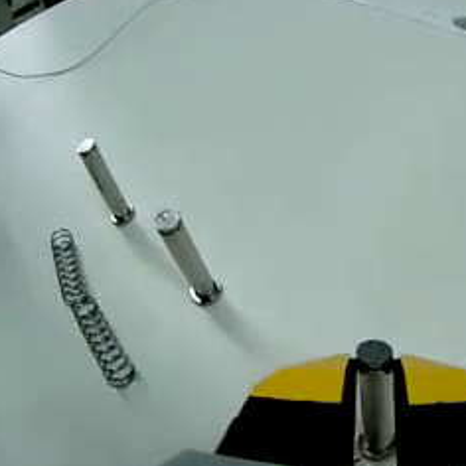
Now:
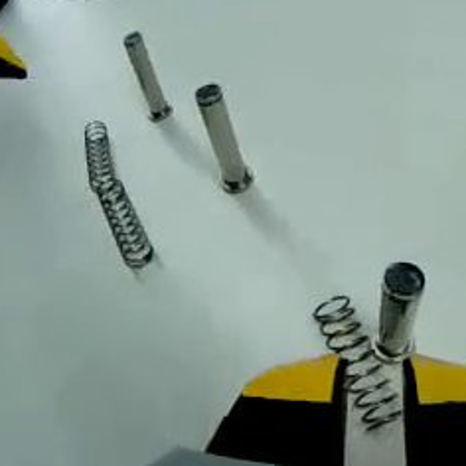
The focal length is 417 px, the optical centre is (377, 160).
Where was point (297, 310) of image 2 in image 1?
hidden
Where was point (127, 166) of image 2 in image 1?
[97, 279]
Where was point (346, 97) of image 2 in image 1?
[307, 191]
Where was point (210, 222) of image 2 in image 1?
[185, 337]
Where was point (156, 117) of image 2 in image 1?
[120, 221]
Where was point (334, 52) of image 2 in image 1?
[292, 138]
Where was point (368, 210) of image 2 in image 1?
[338, 315]
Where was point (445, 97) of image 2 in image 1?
[407, 182]
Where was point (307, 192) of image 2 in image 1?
[276, 300]
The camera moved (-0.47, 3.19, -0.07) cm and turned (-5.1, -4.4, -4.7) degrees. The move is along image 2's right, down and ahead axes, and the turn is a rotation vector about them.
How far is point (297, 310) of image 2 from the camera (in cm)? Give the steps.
Same point in image 1: hidden, so can't triangulate
Depth ≈ 15.8 cm
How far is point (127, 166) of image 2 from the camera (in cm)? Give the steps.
Same point in image 1: (97, 279)
Lens distortion: too large to triangulate
Depth ≈ 20.7 cm
